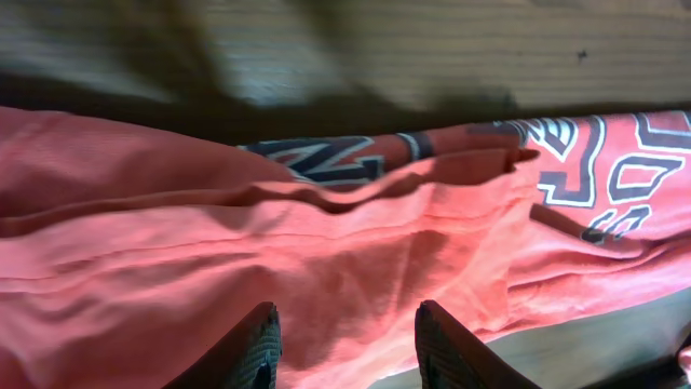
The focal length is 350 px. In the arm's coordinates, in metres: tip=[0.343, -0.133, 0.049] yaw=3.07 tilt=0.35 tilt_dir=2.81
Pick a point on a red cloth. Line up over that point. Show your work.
Red cloth: at (325, 249)
Going straight down, the gripper lands at: (312, 238)
Offset right in the picture ≈ 0.006 m
Offset up in the picture ≈ -0.008 m
Picture right, in the arm's axes = (cos(yaw), sin(yaw)) = (cos(3.07), sin(3.07)) = (-0.997, 0.072)
Picture up, in the arm's axes = (-sin(yaw), cos(yaw)) = (-0.072, -0.997)
Move = offset right × picture right + offset up × picture up = 0.006 × (-0.997, 0.072) + (-0.008) × (-0.072, -0.997) = (-0.005, 0.008) m
New position = tip + move = (0.343, -0.133) + (-0.005, 0.008) = (0.338, -0.125) m
Distance to move = √((-0.005)² + 0.008²) = 0.009 m
Already lined up (within 0.02 m)? 0.009 < 0.02, so yes
